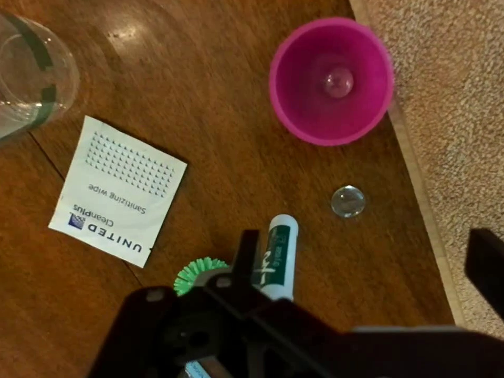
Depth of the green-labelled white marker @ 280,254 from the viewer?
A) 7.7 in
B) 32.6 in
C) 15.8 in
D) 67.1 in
A)

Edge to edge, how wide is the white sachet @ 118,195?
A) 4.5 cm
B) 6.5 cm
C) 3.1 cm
B)

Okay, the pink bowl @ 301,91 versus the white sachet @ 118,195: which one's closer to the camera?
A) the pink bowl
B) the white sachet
A)

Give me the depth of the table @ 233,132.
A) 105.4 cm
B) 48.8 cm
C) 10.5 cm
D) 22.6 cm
D)

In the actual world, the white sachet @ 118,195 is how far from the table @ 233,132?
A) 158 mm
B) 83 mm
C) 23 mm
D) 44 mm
B)

